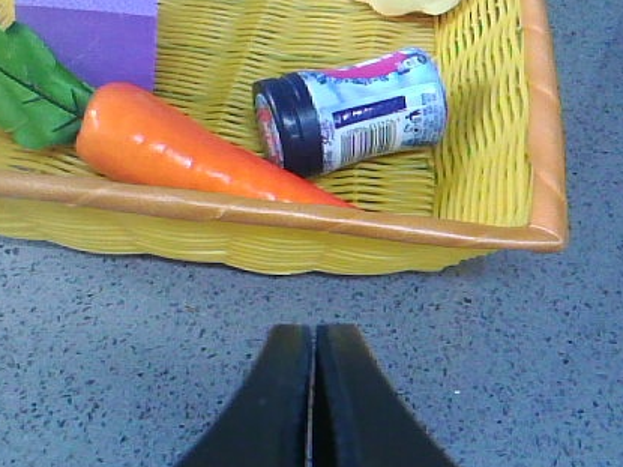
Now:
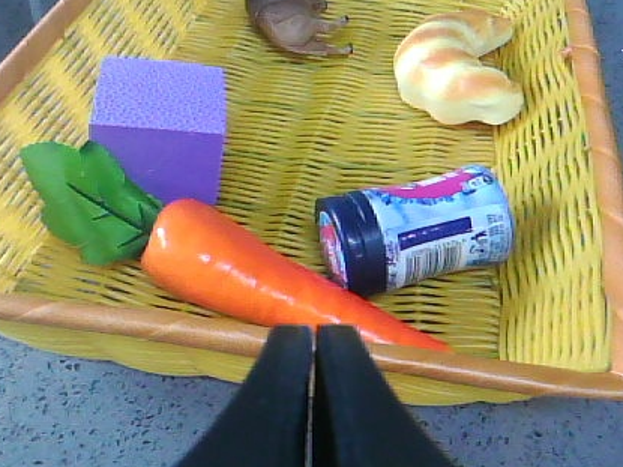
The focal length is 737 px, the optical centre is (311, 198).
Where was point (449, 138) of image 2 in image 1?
[390, 31]
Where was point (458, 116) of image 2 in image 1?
[399, 7]
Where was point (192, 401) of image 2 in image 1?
[133, 280]
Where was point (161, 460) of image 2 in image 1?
[102, 333]
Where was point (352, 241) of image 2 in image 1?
[287, 121]
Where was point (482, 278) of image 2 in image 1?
[419, 161]
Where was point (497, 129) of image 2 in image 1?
[438, 20]
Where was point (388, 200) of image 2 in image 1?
[323, 80]
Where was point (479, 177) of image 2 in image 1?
[414, 58]
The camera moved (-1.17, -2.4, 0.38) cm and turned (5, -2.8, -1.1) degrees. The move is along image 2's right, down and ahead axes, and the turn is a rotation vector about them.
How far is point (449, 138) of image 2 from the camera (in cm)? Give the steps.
Same point in image 1: (390, 31)
Lens distortion: small
Corrected for the turn = (390, 31) rotated by (-5, 2.8, 1.1) degrees = (428, 98)
Disparity in y = 98 − 138 = -40 px
Pixels from centre = 98 − 198 = -100 px
Depth = (focal length × move down − pixels from centre × move ahead) / disparity = (737 × (-2.4) − (-100) × 0.38) / (-40) = (-1768.8 − (-38)) / (-40) = -1730.8 / (-40) = 43.3 cm
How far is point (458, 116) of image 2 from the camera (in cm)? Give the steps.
Same point in image 1: (399, 7)
Lens distortion: small
Corrected for the turn = (399, 7) rotated by (-5, 2.8, 1.1) degrees = (437, 75)
Disparity in y = 75 − 116 = -41 px
Pixels from centre = 75 − 198 = -123 px
Depth = (focal length × move down − pixels from centre × move ahead) / disparity = (737 × (-2.4) − (-123) × 0.38) / (-41) = (-1768.8 − (-46.74)) / (-41) = -1722.06 / (-41) = 42.0 cm
